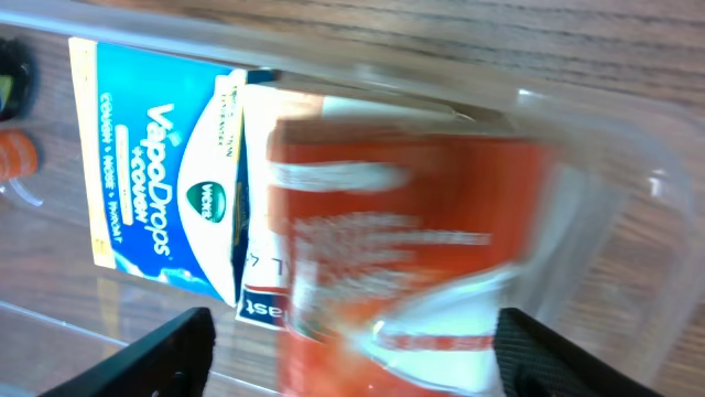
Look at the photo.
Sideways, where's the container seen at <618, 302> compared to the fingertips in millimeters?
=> 128 millimetres right
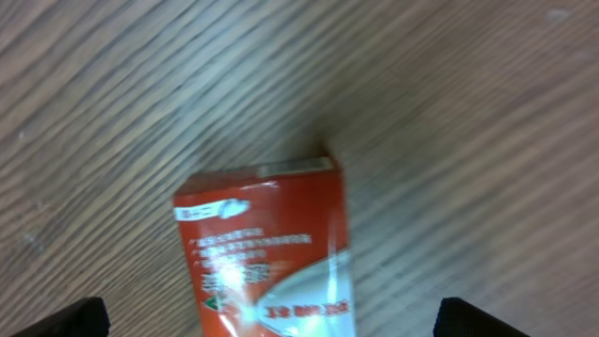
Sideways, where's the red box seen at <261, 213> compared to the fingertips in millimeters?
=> 2 millimetres left
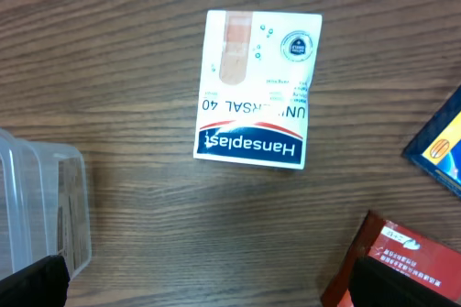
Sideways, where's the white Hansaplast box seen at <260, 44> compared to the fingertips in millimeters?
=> 38 millimetres right
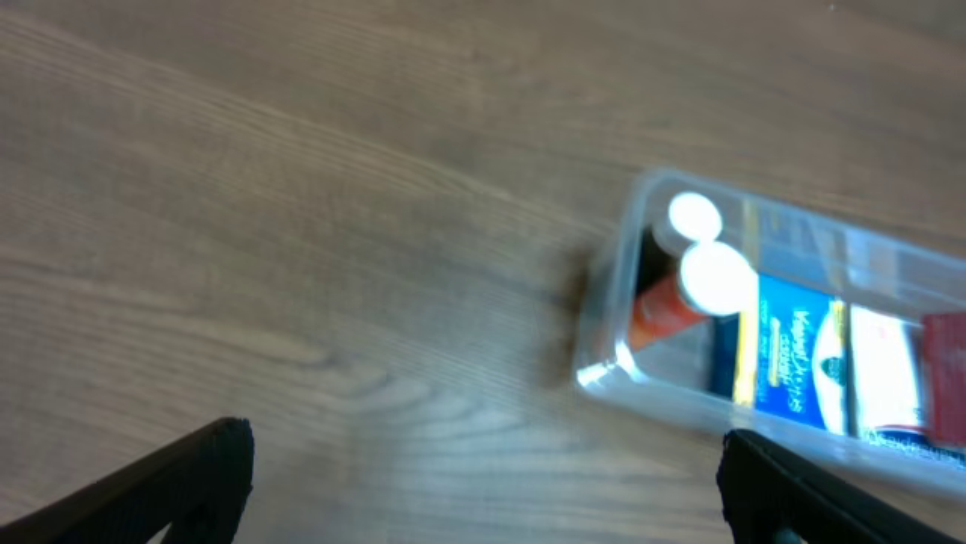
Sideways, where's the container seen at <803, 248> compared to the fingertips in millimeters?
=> 202 millimetres right
